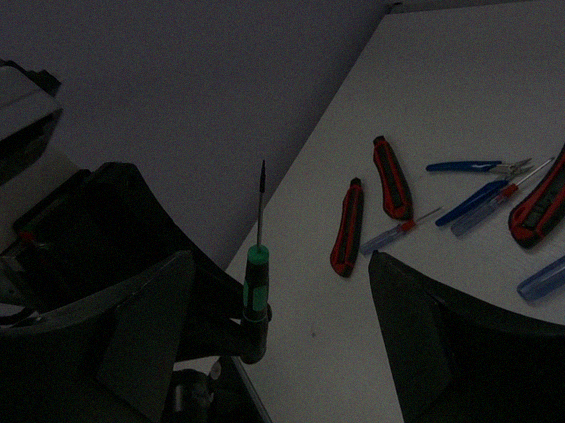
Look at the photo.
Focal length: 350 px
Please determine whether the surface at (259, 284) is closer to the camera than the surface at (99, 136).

Yes.

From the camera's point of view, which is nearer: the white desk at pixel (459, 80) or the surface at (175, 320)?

It looks like the surface at (175, 320) is nearer.

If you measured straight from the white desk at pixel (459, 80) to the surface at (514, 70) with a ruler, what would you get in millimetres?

About 70 mm apart.

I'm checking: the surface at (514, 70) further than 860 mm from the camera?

No.

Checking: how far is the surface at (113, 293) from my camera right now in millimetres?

96 mm or so.

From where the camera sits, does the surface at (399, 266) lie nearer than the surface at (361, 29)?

Yes.

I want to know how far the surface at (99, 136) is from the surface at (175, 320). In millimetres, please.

It comes to 539 mm.

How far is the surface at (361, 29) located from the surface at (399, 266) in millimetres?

About 734 mm apart.

